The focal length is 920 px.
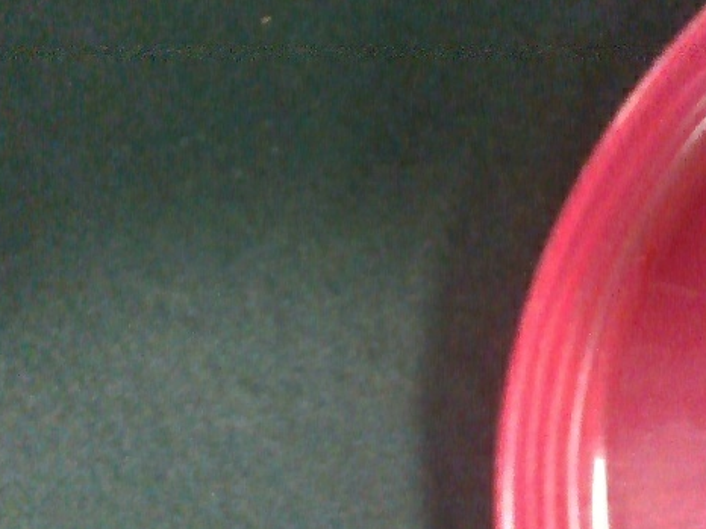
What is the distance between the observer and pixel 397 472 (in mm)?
138

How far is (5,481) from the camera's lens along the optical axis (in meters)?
0.141

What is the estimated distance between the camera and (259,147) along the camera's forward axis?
0.141m

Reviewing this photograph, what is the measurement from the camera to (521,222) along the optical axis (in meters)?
0.139

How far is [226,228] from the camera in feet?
0.462

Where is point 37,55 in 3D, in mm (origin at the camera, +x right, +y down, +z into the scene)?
(-48, -32, 143)

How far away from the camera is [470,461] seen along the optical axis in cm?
13.8

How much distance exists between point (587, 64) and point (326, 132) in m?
0.041

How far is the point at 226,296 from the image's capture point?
0.141m

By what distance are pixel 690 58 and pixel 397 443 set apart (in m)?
0.068

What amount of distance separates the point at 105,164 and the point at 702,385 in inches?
3.76

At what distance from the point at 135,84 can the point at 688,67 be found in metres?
0.080

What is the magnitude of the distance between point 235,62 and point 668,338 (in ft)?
0.253

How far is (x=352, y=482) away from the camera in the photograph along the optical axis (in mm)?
139

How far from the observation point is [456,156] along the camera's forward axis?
0.457ft

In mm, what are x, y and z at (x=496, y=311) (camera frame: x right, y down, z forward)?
(22, 7, 138)

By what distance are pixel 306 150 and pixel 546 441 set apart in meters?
0.056

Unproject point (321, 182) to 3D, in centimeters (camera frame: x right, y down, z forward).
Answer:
(-0.5, -1.2, 14.0)
